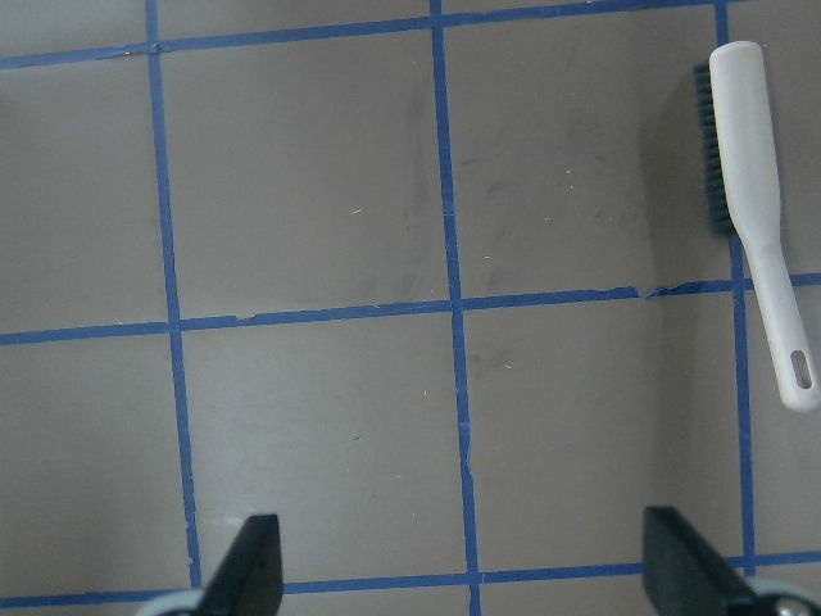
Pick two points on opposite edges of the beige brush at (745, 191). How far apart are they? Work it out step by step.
Physical span ~ 26.7 cm
Edge pixels: (721, 47), (781, 400)
Span in the image = sqrt((781 - 721)**2 + (400 - 47)**2) = 358 px
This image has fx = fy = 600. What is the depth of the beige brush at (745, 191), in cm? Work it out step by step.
Depth = focal length * physical span / span in the image = 600 * 26.7 / 358 = 44.7 cm
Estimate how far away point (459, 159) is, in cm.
50.4
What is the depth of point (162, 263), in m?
0.52
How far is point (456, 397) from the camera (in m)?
0.51
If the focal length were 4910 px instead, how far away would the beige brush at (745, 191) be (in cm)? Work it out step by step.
Depth = focal length * physical span / span in the image = 4910 * 26.7 / 358 = 366.2 cm
